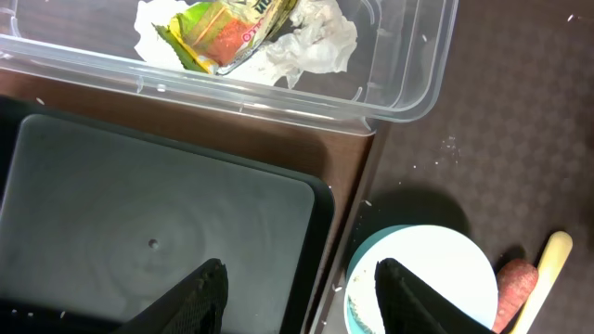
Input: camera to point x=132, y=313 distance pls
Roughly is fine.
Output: 10 in
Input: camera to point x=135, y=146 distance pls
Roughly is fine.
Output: 10 in
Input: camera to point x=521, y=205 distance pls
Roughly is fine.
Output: 11 in
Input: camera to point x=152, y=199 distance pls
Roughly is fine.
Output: 10 in
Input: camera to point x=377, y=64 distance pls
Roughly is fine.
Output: 10 in
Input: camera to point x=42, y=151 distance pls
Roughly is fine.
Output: 10 in
